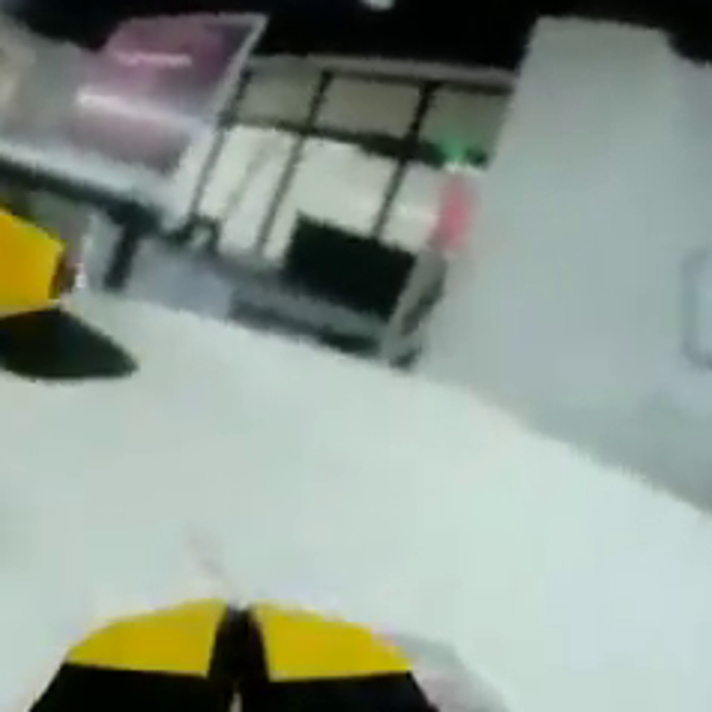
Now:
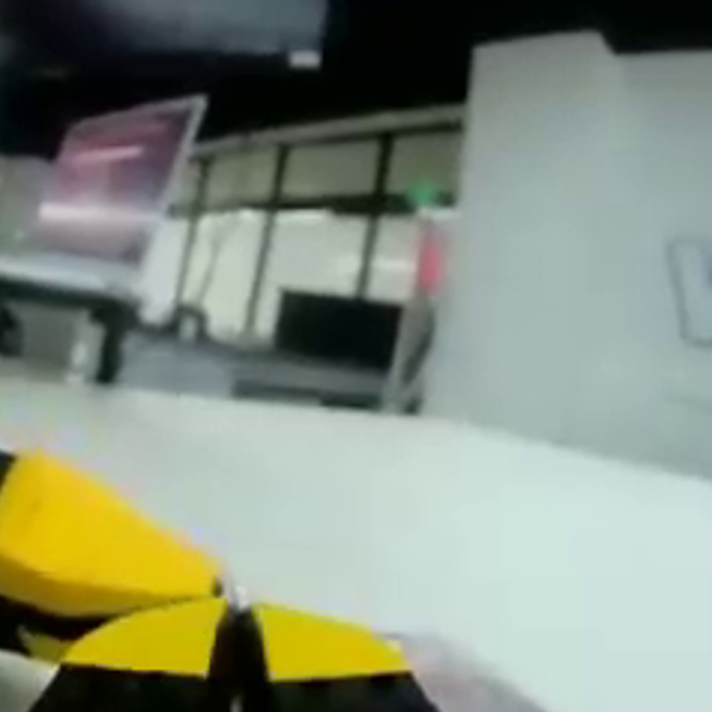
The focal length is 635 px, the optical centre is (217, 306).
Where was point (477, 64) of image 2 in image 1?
[537, 34]
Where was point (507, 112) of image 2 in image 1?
[558, 89]
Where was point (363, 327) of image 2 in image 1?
[372, 270]
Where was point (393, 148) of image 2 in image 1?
[435, 97]
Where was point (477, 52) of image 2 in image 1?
[540, 23]
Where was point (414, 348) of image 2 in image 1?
[419, 301]
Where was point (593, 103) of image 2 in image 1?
[645, 100]
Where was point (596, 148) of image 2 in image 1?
[639, 145]
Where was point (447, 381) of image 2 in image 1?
[447, 342]
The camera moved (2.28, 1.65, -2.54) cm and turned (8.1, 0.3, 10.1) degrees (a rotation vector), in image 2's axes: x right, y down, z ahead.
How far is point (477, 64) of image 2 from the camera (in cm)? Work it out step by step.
Same point in image 1: (537, 34)
Lens distortion: too large to triangulate
Estimated depth ≈ 335.8 cm
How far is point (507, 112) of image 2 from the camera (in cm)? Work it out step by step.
Same point in image 1: (558, 89)
Lens distortion: too large to triangulate
Estimated depth ≈ 316.5 cm
